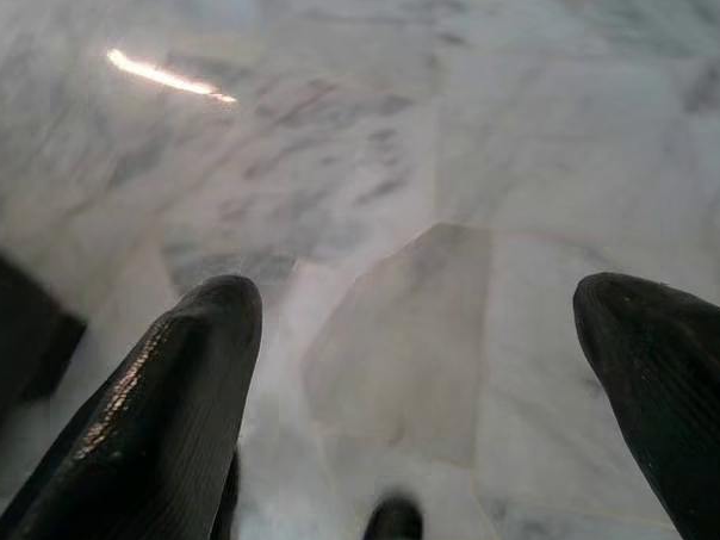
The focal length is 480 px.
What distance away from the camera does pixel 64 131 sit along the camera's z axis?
88.9cm

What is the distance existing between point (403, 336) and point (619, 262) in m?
0.394

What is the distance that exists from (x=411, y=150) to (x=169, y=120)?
44.6cm

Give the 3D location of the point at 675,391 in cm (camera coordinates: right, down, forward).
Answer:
(4.5, 1.7, 6.9)

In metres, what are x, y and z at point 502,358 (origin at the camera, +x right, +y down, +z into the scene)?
(0.204, 0.127, 0.695)

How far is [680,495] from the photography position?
7.1cm

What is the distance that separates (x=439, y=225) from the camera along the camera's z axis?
788 mm

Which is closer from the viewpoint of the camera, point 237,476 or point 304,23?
point 237,476

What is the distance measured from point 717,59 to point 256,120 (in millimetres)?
818

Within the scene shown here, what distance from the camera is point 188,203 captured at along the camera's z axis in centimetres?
84.0

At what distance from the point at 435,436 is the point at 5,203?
85.5 cm

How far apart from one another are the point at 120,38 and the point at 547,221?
868mm

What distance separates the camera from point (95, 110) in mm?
893

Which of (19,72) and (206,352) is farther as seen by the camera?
(19,72)

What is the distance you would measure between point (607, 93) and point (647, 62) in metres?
0.094

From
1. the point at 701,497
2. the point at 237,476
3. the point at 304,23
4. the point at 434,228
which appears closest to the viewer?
the point at 701,497

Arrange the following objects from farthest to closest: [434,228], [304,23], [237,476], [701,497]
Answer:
[304,23], [434,228], [237,476], [701,497]

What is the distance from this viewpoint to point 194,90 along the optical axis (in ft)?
2.896

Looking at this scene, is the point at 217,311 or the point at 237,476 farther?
the point at 237,476

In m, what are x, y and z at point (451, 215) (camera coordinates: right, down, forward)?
(0.151, -0.090, 0.798)

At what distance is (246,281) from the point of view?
0.324 ft

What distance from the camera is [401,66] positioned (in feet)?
2.863

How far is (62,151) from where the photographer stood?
0.881 metres
